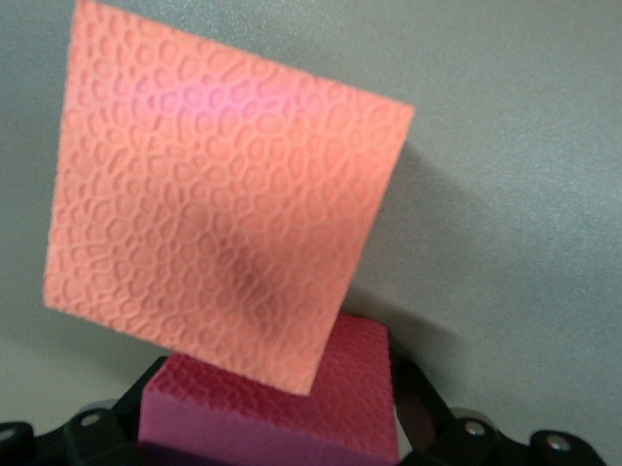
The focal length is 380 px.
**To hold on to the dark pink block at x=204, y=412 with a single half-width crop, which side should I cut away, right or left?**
Right.

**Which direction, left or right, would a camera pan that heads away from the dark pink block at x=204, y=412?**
Right.

